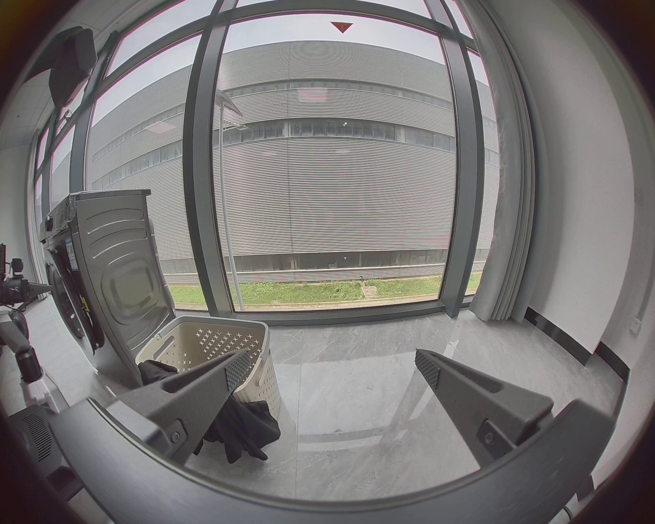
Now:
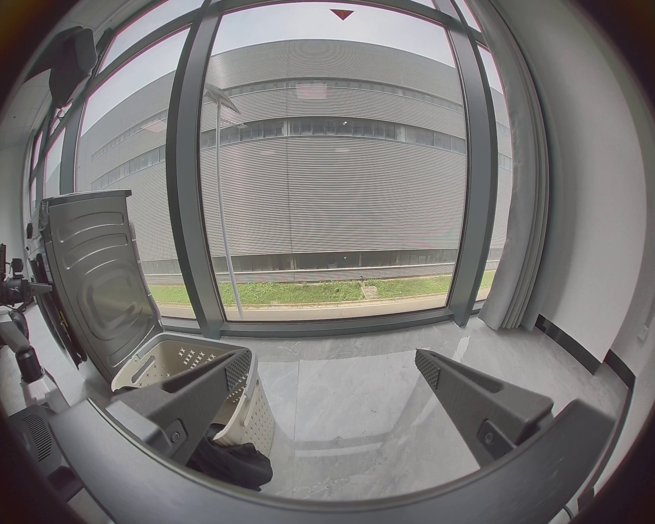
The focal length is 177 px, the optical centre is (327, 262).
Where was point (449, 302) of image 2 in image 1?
[441, 295]
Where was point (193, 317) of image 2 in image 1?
[205, 309]
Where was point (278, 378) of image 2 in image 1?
[283, 360]
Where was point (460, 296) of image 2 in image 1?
[450, 290]
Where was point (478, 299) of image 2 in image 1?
[467, 293]
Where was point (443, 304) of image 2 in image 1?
[436, 297]
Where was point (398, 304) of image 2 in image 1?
[393, 296]
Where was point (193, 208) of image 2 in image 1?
[207, 207]
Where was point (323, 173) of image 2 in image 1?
[324, 177]
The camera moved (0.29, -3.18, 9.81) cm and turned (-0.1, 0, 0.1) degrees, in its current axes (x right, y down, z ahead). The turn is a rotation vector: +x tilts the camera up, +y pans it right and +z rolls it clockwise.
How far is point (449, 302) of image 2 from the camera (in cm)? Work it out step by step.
In image 1: (441, 295)
Lens distortion: too large to triangulate
Depth by eye ≈ 100.7 cm
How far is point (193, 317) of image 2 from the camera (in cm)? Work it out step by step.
In image 1: (205, 309)
Lens distortion: too large to triangulate
Depth by eye ≈ 92.9 cm
